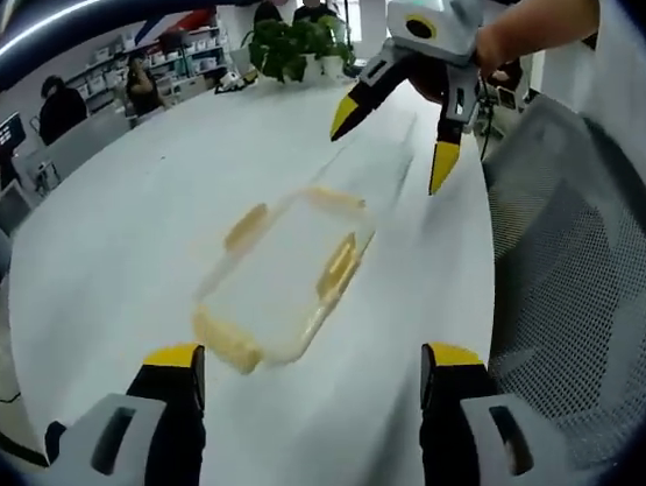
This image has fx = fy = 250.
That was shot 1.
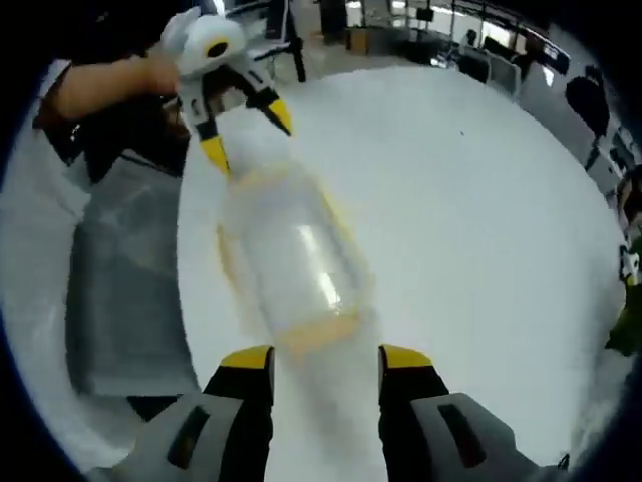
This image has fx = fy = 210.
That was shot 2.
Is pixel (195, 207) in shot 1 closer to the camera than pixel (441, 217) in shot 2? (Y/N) N
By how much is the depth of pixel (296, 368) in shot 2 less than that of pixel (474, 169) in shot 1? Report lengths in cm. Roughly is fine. 14
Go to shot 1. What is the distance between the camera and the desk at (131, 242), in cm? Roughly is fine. 26
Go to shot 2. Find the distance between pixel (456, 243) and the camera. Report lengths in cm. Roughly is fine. 23
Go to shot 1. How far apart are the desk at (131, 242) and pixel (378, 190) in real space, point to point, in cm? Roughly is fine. 33
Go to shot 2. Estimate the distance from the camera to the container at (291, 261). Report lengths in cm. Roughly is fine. 25
